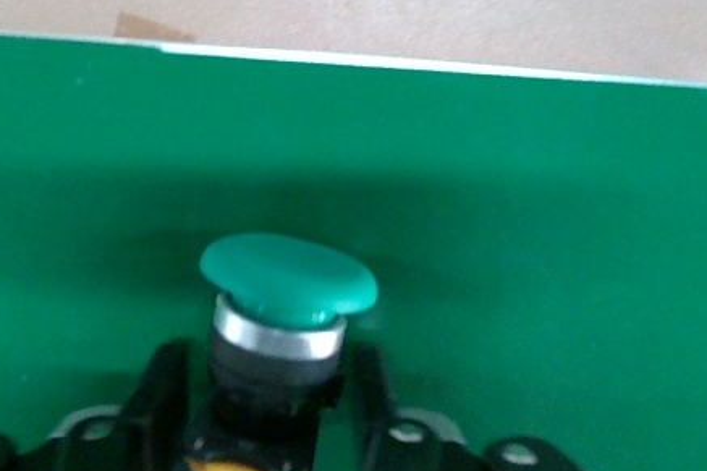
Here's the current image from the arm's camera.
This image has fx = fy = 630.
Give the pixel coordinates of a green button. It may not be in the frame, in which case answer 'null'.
<283, 298>

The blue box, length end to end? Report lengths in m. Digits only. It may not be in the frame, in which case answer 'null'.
null

